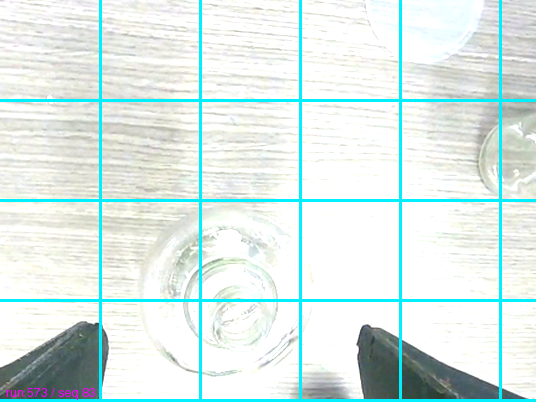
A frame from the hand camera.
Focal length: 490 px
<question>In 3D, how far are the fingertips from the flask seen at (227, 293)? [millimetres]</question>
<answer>49 millimeters</answer>
